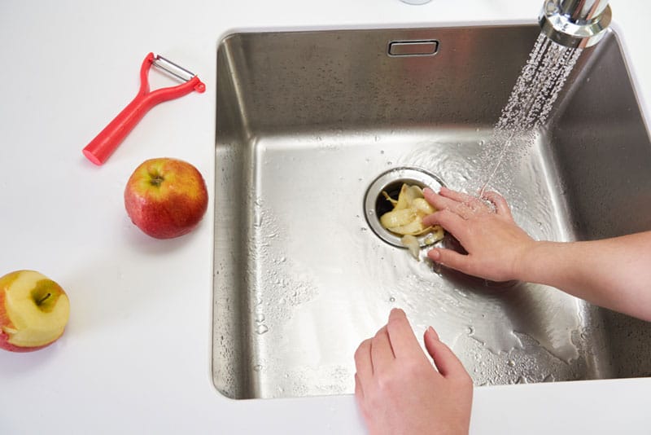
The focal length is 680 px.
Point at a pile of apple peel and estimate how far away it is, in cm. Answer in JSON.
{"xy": [411, 218], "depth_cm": 82.3}
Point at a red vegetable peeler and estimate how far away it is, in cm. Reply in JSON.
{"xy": [141, 107], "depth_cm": 69.5}
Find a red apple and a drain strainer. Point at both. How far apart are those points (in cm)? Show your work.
Red apple: pixel (166, 197), depth ≈ 61.9 cm
Drain strainer: pixel (393, 191), depth ≈ 86.2 cm
Offset across the image ≈ 23.1 cm
Depth offset = 86.2 - 61.9 = 24.3 cm
Distance = sqrt(offset across the image^2 + depth offset^2) = sqrt(23.1^2 + 24.3^2) = 33.5 cm
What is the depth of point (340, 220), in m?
0.835
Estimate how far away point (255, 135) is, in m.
0.876
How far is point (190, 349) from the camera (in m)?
0.607
